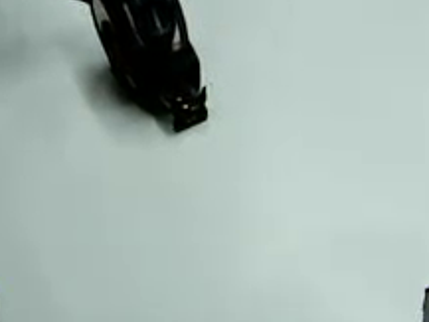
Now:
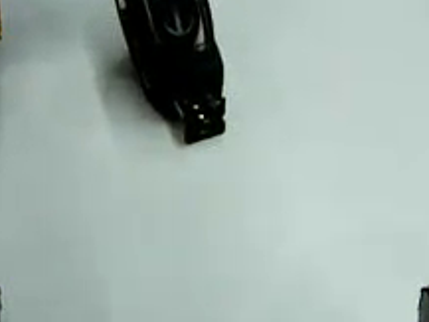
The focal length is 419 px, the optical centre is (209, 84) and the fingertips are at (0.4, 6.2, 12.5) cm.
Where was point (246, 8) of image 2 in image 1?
[208, 14]
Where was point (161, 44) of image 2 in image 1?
[143, 45]
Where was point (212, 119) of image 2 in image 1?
[196, 107]
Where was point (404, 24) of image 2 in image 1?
[354, 11]
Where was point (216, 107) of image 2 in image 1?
[198, 96]
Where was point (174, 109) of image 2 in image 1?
[161, 103]
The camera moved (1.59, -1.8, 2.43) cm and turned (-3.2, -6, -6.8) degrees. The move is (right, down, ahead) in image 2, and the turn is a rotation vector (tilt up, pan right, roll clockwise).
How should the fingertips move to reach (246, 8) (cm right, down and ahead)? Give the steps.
Same point in image 1: (208, 14)
Lens distortion: small
With the camera's turn undone = (208, 14) rotated by (3.2, 6, 6.8) degrees = (262, -8)
Disparity in x = 262 − 246 = 16 px
Pixels from centre = 262 − 209 = 53 px
Depth = (focal length × move right − pixels from centre × move ahead) / disparity = (419 × 1.59 − 53 × 2.43) / 16 = (666.21 − 128.79) / 16 = 537.42 / 16 = 33.6 cm
Right of the camera = (x − centre x) × depth / focal length = (246 − 209) × 33.6 / 419 = 3.0 cm
Down from the camera = (y − centre y) × depth / focal length = (8 − 84) × 33.6 / 419 = -6.1 cm
From the fingertips = (right, down, depth) − fingertips = (3.0, -6.1, 33.6) − (0.4, 6.2, 12.5) = (2.6, -12.3, 21.1) cm
Between the fingers? no
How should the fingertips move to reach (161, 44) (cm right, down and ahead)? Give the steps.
Same point in image 1: (143, 45)
Lens distortion: small
With the camera's turn undone = (143, 45) rotated by (3.2, 6, 6.8) degrees = (193, 17)
Disparity in x = 193 − 161 = 32 px
Pixels from centre = 193 − 209 = -16 px
Depth = (focal length × move right − pixels from centre × move ahead) / disparity = (419 × 1.59 − (-16) × 2.43) / 32 = (666.21 − (-38.88)) / 32 = 705.09 / 32 = 22.0 cm
Right of the camera = (x − centre x) × depth / focal length = (161 − 209) × 22.0 / 419 = -2.5 cm
Down from the camera = (y − centre y) × depth / focal length = (44 − 84) × 22.0 / 419 = -2.1 cm
From the fingertips = (right, down, depth) − fingertips = (-2.5, -2.1, 22.0) − (0.4, 6.2, 12.5) = (-2.9, -8.3, 9.5) cm
Between the fingers? no
